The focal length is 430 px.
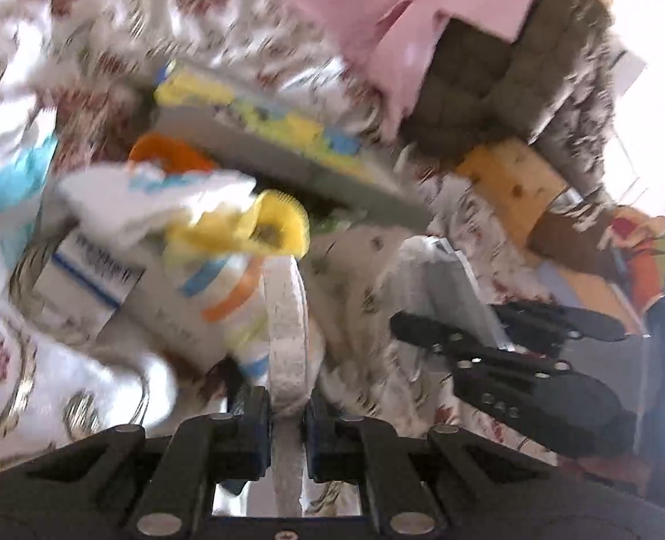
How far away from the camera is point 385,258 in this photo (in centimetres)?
38.5

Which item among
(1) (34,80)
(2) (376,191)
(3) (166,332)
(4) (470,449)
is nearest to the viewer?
(4) (470,449)

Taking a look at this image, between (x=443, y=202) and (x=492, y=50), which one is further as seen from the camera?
(x=492, y=50)

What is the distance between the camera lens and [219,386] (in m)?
0.265

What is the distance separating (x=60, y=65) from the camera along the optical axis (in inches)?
15.06

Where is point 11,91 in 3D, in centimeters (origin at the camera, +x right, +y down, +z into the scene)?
(-26.5, -15.9, 26.9)

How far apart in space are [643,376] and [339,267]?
262 mm

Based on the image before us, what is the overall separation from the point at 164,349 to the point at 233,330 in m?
0.053

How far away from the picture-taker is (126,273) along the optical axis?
0.781 feet

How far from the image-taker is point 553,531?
52mm

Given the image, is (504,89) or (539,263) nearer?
(539,263)

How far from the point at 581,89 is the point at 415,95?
45.5cm

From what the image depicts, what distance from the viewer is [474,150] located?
3.028ft

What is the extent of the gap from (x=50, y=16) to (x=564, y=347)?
0.647m

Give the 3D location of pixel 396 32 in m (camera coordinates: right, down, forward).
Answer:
(0.154, -0.527, 0.852)

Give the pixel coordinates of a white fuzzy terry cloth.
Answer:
(286, 326)

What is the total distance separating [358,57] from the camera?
0.926 m

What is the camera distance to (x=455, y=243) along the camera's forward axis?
2.133 feet
